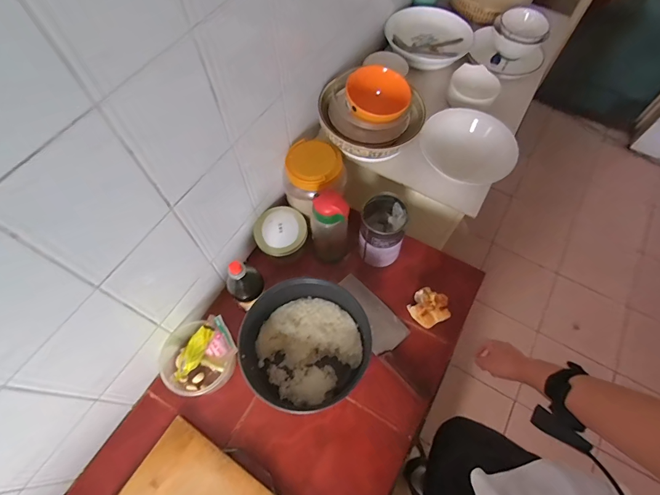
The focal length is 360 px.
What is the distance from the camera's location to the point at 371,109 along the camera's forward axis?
29.82 inches

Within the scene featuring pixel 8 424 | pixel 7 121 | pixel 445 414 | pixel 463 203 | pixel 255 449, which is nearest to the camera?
pixel 7 121

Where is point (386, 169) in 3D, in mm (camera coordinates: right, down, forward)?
(120, -166, 770)

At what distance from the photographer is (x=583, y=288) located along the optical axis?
1.431 m

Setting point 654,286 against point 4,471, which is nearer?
point 4,471

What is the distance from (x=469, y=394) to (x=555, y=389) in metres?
0.873

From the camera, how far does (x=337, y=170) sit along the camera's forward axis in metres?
0.727

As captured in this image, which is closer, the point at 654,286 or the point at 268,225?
the point at 268,225

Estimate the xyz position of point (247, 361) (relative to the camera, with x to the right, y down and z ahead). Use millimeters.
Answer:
(-144, 198, 629)

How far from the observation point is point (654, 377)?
1.268 metres

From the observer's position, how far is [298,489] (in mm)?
642

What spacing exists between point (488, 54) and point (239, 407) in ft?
3.345

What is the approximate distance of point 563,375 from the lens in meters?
0.487

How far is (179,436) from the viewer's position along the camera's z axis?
2.180ft

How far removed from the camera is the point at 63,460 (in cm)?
61.4

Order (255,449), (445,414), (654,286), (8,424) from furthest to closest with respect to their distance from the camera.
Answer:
(654,286), (445,414), (255,449), (8,424)

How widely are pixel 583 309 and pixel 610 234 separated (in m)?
0.347

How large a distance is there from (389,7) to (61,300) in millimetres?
950

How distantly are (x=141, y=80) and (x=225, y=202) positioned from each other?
1.034 ft

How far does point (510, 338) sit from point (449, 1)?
3.767ft

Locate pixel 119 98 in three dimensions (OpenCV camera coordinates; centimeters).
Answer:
(-23.3, -16.4, 39.8)

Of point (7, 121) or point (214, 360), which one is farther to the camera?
point (214, 360)

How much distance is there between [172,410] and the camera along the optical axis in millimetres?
721
